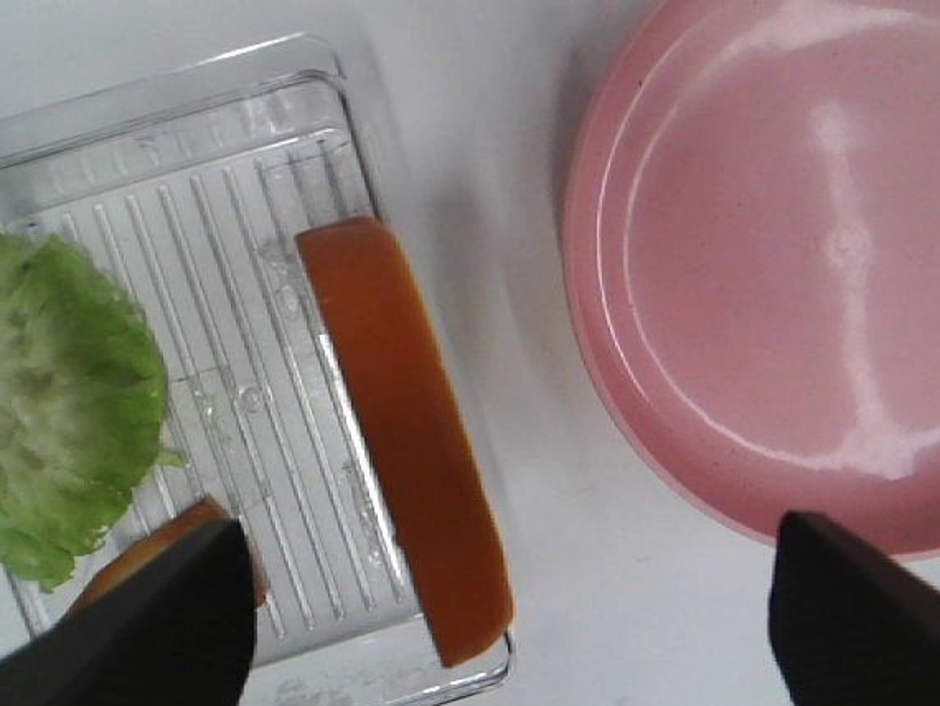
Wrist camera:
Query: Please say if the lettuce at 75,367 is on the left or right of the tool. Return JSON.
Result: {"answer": "left"}
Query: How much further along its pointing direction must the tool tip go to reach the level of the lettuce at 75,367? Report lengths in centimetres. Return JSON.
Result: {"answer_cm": 14.8}
